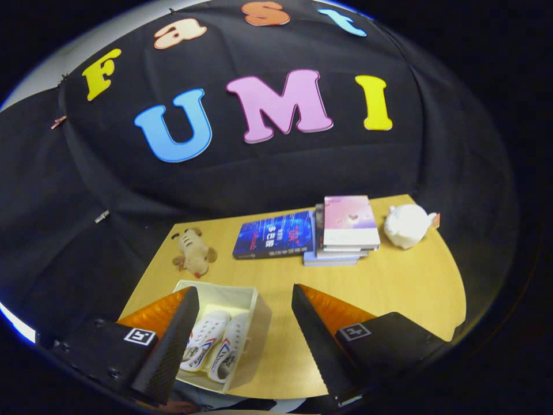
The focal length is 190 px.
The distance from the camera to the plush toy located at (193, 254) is 61.5 cm.
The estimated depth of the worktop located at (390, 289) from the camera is 41.0 cm.
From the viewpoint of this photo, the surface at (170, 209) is 93.4 cm away.
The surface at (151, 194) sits 85.3 cm from the camera.
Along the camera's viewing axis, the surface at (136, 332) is 5.1 cm out.
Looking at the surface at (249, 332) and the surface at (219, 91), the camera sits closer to the surface at (249, 332).
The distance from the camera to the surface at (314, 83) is 56.8 cm.
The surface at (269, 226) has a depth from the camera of 68.9 cm.
